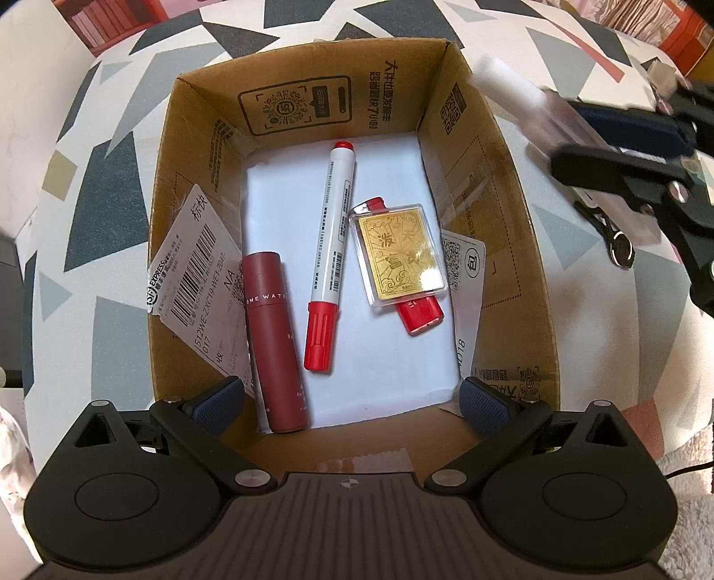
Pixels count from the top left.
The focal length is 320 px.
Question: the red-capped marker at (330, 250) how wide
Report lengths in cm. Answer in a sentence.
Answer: The real-world width of the red-capped marker at (330, 250) is close to 1.6 centimetres.

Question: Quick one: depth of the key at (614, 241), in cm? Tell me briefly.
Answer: The depth of the key at (614, 241) is 20.1 centimetres.

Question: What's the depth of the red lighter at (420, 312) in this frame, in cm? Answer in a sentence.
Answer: The red lighter at (420, 312) has a depth from the camera of 19.1 centimetres.

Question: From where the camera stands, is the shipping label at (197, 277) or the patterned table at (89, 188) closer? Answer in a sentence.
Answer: Out of the shipping label at (197, 277) and the patterned table at (89, 188), closest to the camera is the shipping label.

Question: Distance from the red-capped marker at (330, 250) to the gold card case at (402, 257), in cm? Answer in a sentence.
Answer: Measured in 3D, the distance from the gold card case at (402, 257) to the red-capped marker at (330, 250) is 4.3 centimetres.

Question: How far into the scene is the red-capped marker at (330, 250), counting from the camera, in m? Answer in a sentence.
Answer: From where the picture was taken, the red-capped marker at (330, 250) is about 0.193 metres away.

